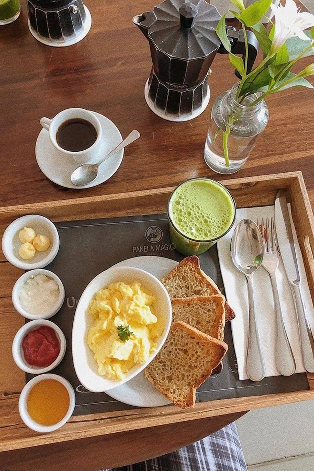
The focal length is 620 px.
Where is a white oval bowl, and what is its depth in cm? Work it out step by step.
Position in the image: (85, 323)
Edge pixels: (81, 383), (143, 270)
Size in pixels = sqrt((143 - 81)^2 + (383 - 270)^2) = 129 px
True size: about 14.5 cm
Distance from the camera = focal length * true size / size in pixels = 620 * 14.5 / 129 = 69.7 cm
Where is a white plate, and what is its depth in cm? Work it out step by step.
Position in the image: (139, 382)
Edge pixels: (138, 406), (151, 257)
Size in pixels = sqrt((151 - 138)^2 + (406 - 257)^2) = 150 px
True size: about 17.6 cm
Distance from the camera = focal length * true size / size in pixels = 620 * 17.6 / 150 = 72.7 cm
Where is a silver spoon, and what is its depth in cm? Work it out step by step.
Position in the image: (249, 267)
Edge pixels: (244, 219), (256, 380)
Size in pixels = sqrt((256 - 244)^2 + (380 - 219)^2) = 161 px
True size: about 20.4 cm
Distance from the camera = focal length * true size / size in pixels = 620 * 20.4 / 161 = 78.6 cm
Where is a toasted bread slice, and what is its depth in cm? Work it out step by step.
Position in the image: (184, 363)
Edge pixels: (164, 395), (203, 333)
Size in pixels = sqrt((203 - 164)^2 + (395 - 333)^2) = 73 px
True size: about 8.6 cm
Distance from the camera = focal length * true size / size in pixels = 620 * 8.6 / 73 = 73.0 cm
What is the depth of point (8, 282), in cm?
77.8
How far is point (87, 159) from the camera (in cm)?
80.7
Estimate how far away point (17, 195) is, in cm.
81.0
